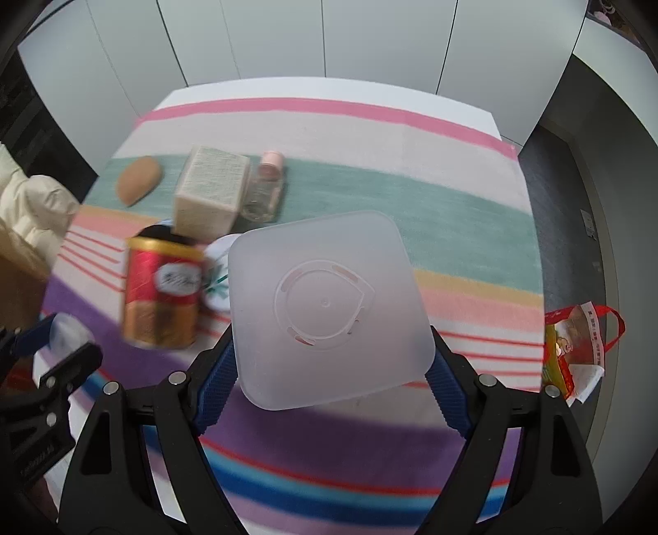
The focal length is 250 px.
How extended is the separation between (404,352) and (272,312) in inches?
2.14

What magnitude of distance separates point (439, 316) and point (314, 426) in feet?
0.364

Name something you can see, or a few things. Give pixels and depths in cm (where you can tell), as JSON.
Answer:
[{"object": "pink-capped bottle", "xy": [265, 187], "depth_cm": 18.9}, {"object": "frosted square container", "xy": [329, 307], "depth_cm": 9.8}, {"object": "red-handled printed bag", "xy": [576, 350]}]

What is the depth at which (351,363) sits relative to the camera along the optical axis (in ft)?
0.295

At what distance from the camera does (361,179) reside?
21.0 cm

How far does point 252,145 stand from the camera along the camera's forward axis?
235mm

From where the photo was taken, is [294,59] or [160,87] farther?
[160,87]

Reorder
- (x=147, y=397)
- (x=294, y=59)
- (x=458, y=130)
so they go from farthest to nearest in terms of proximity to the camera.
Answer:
(x=294, y=59) → (x=458, y=130) → (x=147, y=397)

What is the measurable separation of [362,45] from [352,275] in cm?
100.9

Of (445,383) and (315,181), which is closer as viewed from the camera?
(445,383)

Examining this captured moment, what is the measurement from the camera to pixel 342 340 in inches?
3.69

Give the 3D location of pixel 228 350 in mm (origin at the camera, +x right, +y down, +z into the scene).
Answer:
(-40, 37, 91)

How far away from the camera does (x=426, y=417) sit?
0.133 meters

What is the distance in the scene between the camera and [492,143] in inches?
9.21

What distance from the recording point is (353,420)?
13.6cm

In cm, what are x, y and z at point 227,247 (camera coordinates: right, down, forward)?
(-7.2, -0.8, 16.7)

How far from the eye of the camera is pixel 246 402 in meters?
0.141

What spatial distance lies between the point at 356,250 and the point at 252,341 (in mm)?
57
